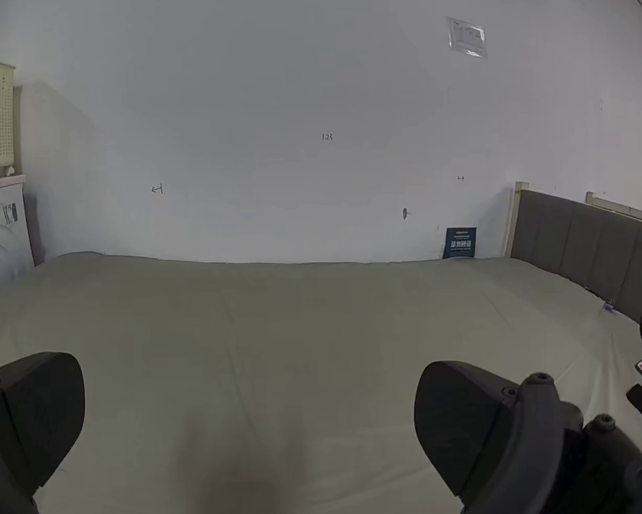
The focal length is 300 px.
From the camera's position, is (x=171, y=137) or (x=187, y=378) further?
(x=171, y=137)

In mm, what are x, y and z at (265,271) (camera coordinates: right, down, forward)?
(-185, 51, 994)

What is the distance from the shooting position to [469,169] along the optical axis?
1.186m

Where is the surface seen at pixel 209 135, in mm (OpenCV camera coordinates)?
(-386, -434, 936)

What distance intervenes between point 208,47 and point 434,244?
1205 millimetres

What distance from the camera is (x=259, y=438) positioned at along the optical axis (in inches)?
14.82

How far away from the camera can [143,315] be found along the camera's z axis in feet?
2.058

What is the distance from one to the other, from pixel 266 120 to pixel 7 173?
112.7cm

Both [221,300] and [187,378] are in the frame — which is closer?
[187,378]

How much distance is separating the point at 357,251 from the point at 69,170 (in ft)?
4.062

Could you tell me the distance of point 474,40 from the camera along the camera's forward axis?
100.2 cm

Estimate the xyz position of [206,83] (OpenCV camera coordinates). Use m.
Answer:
(-0.385, -0.615, 0.869)

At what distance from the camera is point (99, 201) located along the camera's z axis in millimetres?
922

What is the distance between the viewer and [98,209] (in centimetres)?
93.3

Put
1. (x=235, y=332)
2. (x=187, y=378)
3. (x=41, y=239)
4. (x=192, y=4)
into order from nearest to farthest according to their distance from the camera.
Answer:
(x=187, y=378) < (x=235, y=332) < (x=192, y=4) < (x=41, y=239)

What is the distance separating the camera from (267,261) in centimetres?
113.1

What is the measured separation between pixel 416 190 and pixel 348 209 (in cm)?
30.2

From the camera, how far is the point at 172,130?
899 millimetres

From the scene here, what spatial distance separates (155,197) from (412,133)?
3.392ft

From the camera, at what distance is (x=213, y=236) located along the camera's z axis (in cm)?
106.0

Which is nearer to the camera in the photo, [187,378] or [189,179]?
[187,378]

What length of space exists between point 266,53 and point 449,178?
88.4 cm

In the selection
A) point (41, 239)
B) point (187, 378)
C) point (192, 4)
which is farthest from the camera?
point (41, 239)
